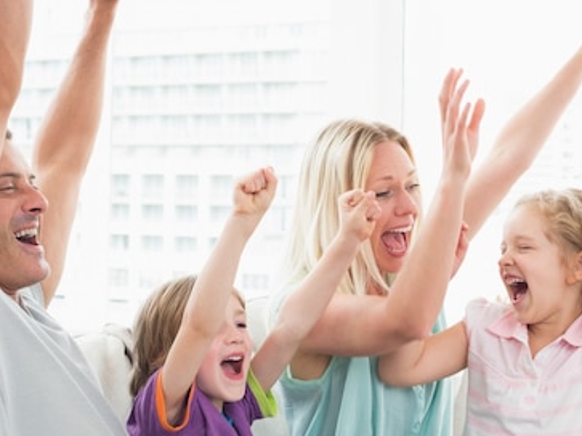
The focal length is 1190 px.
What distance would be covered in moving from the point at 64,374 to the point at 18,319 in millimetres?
120

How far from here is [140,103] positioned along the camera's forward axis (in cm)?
468

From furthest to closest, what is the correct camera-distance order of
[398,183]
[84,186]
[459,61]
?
[84,186] > [459,61] > [398,183]

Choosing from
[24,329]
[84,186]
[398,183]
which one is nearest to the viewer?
[24,329]

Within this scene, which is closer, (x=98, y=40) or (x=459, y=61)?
(x=98, y=40)

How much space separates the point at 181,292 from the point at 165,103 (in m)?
2.55

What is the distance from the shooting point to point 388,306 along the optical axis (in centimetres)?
211

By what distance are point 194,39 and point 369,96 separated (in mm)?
884

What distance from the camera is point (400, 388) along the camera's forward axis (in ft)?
7.37

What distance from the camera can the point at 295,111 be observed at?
441cm

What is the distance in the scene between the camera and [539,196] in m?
2.32

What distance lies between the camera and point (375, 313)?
2.12 m

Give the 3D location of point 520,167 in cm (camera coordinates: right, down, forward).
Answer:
(49, -11, 251)

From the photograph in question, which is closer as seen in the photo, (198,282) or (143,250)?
(198,282)

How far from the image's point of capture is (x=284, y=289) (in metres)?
2.23

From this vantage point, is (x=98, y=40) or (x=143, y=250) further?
(x=143, y=250)

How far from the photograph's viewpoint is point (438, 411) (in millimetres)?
2302

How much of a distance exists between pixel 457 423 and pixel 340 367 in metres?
0.66

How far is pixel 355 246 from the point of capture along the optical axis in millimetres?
2029

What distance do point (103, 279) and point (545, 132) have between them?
8.41 ft

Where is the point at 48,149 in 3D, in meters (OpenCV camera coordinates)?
(-0.47, -0.13, 2.32)

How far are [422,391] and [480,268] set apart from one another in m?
1.72

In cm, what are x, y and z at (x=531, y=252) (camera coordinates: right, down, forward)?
(46, 7, 226)
